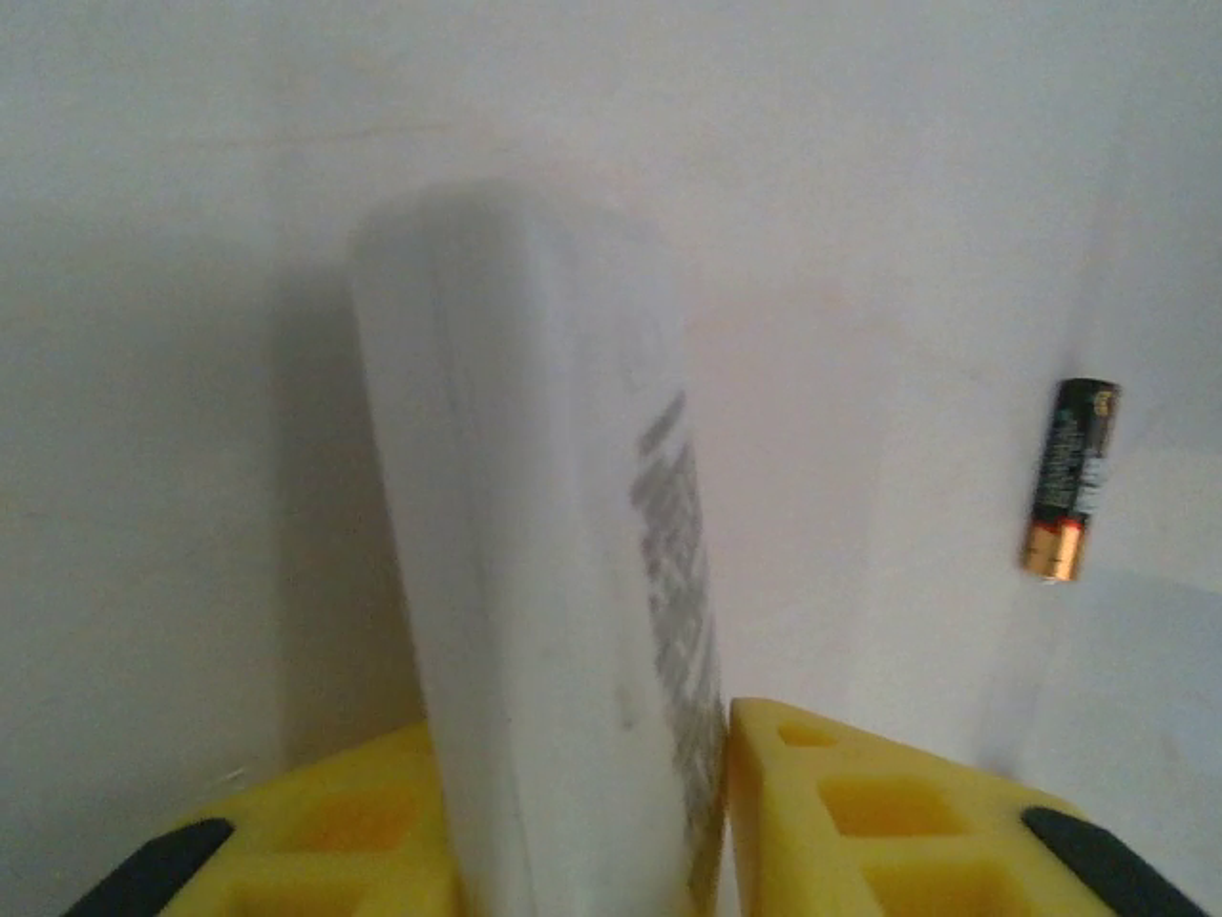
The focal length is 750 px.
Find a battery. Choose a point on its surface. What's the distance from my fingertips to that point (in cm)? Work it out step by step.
Where the fingertips would meet: pixel (624, 737), depth ≈ 9.4 cm
Battery: pixel (1083, 415), depth ≈ 15.5 cm
Ahead = object depth - fingertip depth = 15.5 - 9.4 = 6.1 cm
Right of the fingertips ≈ 9.7 cm
Down from the fingertips ≈ -4.4 cm
Total distance = sqrt(ahead^2 + right^2 + down^2) = sqrt(6.1^2 + 9.7^2 + (-4.4)^2) = 12.3 cm
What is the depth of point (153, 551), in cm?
6.9
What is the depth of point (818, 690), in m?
0.125
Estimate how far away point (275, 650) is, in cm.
7.6
